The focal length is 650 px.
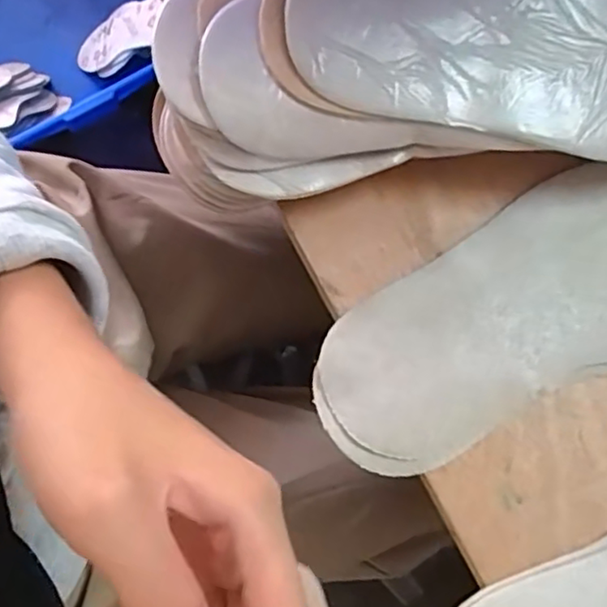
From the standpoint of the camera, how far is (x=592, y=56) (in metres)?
0.30

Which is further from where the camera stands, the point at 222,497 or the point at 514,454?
the point at 514,454

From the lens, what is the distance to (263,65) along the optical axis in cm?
28.6

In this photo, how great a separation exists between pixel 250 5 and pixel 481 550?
0.880 feet

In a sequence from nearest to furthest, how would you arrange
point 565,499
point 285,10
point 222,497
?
point 222,497
point 285,10
point 565,499

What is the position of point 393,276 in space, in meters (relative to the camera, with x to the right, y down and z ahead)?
(0.043, -0.013, 0.325)

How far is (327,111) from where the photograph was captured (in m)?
0.29

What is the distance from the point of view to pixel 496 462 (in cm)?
31.0

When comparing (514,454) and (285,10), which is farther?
(514,454)

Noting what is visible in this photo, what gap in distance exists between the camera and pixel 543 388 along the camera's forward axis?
316mm

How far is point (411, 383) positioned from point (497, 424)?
45mm

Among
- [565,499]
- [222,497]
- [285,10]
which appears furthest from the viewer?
[565,499]

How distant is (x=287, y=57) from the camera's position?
28.5 centimetres

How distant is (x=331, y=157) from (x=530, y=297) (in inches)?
4.60

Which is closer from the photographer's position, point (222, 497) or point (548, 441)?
point (222, 497)

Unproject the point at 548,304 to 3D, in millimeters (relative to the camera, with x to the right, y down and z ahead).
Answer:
(115, 1, 320)

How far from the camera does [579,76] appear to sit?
0.30m

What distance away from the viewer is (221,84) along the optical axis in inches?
11.26

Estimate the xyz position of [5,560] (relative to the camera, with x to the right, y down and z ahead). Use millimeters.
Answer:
(-169, 145, 347)

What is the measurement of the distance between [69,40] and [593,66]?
3.211 ft

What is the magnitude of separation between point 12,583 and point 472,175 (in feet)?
1.11

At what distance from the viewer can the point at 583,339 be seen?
0.32 m
